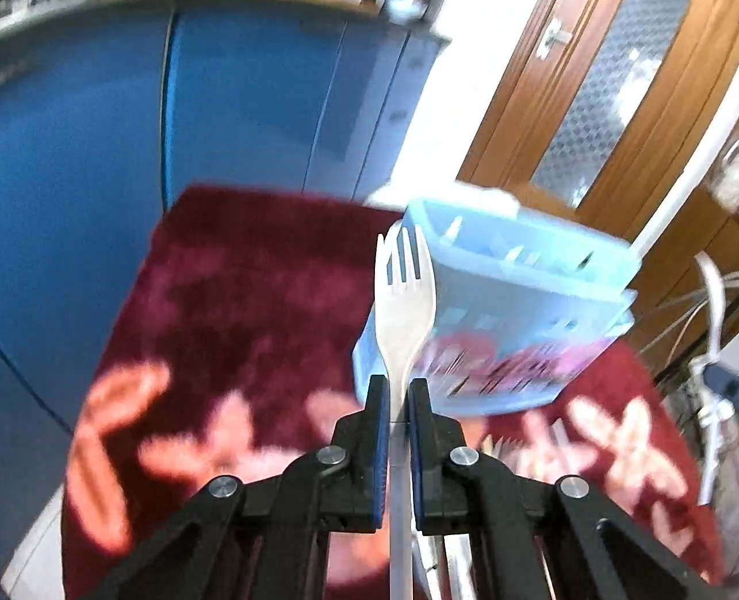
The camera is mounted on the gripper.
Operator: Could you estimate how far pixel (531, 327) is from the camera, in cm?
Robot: 19 cm
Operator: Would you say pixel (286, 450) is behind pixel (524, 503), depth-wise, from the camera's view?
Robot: yes
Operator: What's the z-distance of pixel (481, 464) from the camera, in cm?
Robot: 8 cm
